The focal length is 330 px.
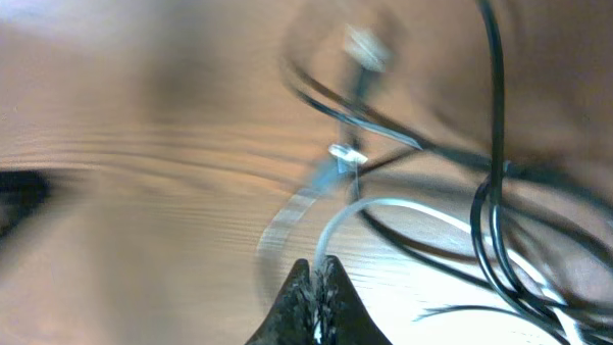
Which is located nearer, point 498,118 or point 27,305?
point 498,118

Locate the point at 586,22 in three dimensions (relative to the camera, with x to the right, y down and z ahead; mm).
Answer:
(116, -62, 135)

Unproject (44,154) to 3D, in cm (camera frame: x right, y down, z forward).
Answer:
(-32.3, -2.2, 40.6)

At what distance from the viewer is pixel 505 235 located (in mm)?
154

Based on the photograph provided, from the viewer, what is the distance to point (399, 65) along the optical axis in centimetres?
17.6

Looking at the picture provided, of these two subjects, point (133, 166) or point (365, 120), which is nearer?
point (365, 120)

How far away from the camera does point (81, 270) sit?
372 millimetres

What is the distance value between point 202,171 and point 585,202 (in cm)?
23.4

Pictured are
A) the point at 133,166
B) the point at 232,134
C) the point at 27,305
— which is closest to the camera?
the point at 232,134

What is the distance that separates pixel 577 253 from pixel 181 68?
27.8 centimetres

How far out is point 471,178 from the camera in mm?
160

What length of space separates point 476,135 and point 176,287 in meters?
0.26

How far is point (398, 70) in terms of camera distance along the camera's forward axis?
17.6 cm

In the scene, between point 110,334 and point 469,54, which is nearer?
point 469,54

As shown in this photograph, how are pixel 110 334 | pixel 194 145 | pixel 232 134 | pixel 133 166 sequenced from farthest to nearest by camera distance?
1. pixel 110 334
2. pixel 133 166
3. pixel 194 145
4. pixel 232 134

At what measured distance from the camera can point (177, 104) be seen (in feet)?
0.89

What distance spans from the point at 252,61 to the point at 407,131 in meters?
0.12

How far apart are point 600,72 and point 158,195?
30.1 cm

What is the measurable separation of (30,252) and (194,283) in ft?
1.08

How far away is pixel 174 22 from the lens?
26.8 centimetres

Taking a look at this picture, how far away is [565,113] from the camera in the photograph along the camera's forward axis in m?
0.14

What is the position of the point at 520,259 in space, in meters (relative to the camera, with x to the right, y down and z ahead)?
(0.099, 0.040, 0.151)

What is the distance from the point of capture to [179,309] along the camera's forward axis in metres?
0.28
